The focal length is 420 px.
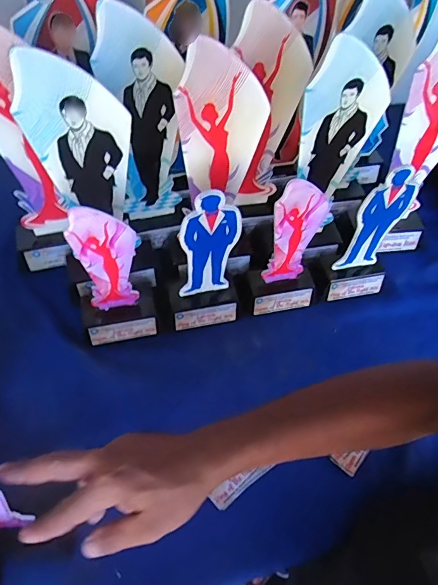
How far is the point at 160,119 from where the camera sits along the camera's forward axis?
50.0cm

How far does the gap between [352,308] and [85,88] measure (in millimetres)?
415

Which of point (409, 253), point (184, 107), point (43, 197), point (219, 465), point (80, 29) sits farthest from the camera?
point (409, 253)

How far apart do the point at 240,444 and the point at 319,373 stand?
0.239 meters

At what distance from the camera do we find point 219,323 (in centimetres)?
55.1

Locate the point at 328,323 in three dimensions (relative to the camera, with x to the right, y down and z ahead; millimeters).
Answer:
(150, 44, 576)

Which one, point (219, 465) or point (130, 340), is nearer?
point (219, 465)

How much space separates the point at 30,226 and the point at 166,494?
1.324ft

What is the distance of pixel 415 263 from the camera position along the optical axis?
634mm

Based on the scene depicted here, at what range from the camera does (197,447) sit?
33.6 cm

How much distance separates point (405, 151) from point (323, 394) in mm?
337

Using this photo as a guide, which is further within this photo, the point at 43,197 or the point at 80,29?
the point at 43,197

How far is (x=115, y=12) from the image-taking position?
1.316 feet

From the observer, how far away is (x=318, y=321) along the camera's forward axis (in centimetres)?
57.5

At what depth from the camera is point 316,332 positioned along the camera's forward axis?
571 mm

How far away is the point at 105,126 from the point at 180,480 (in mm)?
322

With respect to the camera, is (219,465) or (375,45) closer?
(219,465)

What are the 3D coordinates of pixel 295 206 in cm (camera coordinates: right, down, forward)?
(8.1, -9.0, 45.4)

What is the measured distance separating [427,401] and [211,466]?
7.52 inches

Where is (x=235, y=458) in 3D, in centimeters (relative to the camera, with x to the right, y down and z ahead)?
(1.3, 13.6, 33.5)

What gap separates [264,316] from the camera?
56.6 centimetres

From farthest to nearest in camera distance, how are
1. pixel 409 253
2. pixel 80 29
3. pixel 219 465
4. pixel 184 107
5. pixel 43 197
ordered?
pixel 409 253 > pixel 43 197 > pixel 80 29 > pixel 184 107 > pixel 219 465

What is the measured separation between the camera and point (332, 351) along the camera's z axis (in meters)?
0.564
